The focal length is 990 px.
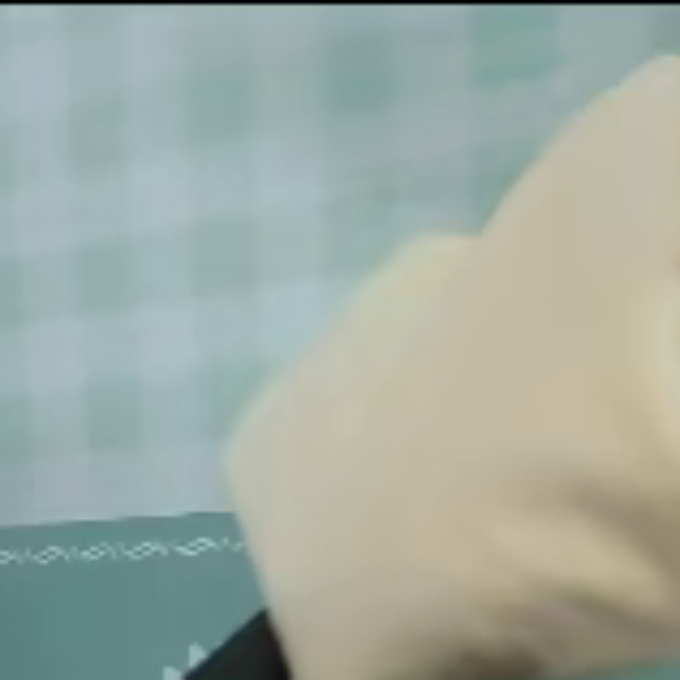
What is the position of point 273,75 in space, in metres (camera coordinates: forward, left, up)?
(0.544, 0.036, 0.142)

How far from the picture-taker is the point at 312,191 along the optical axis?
0.535 metres

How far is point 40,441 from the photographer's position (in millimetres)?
600

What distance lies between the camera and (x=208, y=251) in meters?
0.558

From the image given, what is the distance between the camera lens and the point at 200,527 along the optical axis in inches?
21.93

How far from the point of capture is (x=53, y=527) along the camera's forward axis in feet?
1.961

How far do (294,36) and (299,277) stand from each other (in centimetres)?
12.7

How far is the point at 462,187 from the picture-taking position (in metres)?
0.503

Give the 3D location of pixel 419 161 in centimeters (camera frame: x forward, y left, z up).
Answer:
(51.2, -4.0, 9.0)

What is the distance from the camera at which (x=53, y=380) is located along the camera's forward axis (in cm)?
59.7

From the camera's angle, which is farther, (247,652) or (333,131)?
(333,131)

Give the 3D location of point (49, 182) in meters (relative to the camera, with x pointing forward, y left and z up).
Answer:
(0.600, 0.175, 0.094)

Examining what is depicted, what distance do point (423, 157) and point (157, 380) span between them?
19.7cm

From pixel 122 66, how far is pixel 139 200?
0.253ft

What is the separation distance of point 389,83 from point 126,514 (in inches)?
11.20

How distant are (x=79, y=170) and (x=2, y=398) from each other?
149mm

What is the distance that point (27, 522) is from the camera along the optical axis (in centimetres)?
60.5

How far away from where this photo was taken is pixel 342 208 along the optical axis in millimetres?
528

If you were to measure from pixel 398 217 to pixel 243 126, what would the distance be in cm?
10.5

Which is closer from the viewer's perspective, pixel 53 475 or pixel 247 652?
pixel 247 652

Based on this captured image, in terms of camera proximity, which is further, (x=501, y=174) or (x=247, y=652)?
(x=501, y=174)
